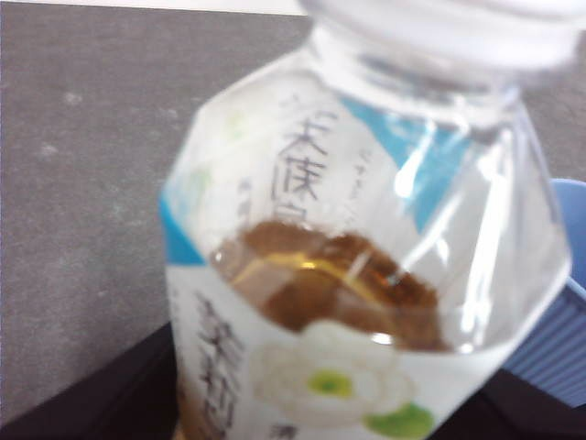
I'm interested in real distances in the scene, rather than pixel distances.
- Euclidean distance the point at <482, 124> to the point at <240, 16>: 33.9 cm
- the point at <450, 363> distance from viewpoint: 8.9 cm
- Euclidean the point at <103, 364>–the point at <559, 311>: 20.3 cm
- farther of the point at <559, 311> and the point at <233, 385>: the point at <559, 311>
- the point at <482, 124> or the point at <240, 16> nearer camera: the point at <482, 124>
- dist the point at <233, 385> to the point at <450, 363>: 5.0 cm
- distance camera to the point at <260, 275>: 22.8 cm
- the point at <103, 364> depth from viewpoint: 20.7 cm
